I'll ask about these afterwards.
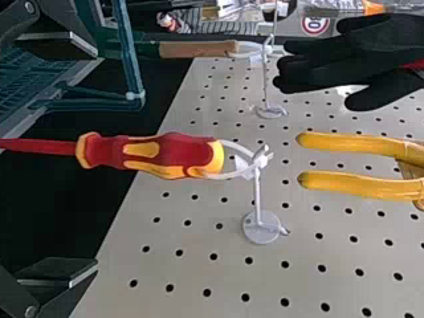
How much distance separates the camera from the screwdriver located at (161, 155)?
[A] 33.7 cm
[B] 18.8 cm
[B] 18.8 cm

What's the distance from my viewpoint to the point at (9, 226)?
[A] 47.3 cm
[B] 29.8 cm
[B] 29.8 cm

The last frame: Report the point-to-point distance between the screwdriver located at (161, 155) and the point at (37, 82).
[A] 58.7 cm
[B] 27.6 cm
[B] 27.6 cm

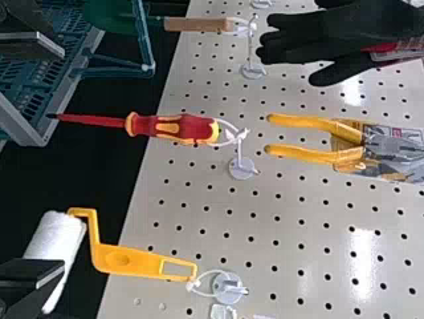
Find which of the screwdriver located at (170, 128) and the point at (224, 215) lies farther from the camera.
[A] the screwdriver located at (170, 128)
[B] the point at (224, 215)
[B] the point at (224, 215)

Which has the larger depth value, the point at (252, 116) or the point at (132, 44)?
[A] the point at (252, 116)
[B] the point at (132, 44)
[B] the point at (132, 44)

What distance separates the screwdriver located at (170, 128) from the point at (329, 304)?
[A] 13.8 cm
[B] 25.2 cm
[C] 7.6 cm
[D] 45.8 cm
[B] 25.2 cm

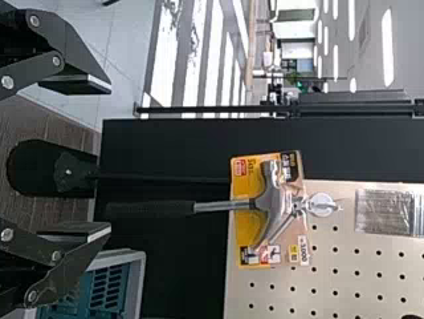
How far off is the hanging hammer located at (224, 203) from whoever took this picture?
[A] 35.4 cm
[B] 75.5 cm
[A] 35.4 cm

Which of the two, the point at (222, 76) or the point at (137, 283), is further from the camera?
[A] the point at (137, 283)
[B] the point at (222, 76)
[B] the point at (222, 76)

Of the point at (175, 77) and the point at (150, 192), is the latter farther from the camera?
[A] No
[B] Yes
[A] No

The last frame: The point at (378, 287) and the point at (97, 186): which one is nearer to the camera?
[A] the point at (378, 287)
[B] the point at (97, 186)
[A] the point at (378, 287)

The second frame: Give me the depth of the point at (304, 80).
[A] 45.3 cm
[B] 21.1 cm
[A] 45.3 cm

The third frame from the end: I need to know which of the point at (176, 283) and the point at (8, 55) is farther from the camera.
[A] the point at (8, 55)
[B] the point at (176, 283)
[A] the point at (8, 55)

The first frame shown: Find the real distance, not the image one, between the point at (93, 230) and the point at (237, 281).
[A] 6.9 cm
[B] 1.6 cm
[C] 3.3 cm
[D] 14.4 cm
[D] 14.4 cm

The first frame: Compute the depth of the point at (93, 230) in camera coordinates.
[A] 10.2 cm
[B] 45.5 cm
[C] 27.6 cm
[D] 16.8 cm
[C] 27.6 cm

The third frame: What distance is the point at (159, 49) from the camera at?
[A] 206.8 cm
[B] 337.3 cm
[A] 206.8 cm

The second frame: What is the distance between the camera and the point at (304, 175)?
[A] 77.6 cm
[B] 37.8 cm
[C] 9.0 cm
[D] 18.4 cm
[B] 37.8 cm

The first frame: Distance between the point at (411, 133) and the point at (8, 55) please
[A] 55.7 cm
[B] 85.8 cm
[A] 55.7 cm

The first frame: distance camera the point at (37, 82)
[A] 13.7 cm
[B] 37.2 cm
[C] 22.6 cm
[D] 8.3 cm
[B] 37.2 cm

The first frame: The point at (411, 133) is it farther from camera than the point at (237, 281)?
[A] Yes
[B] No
[A] Yes

